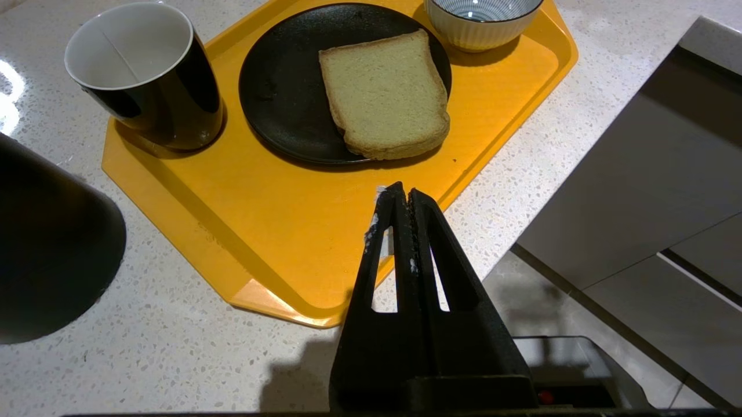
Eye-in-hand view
Where should a robot be, left or right of the glossy black mug, to push it away from the side edge of the picture it's nearest? Answer in JSON.
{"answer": "left"}
Is a right pan the correct fix for the glossy black mug being off-centre? Answer in JSON.
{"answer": "no"}
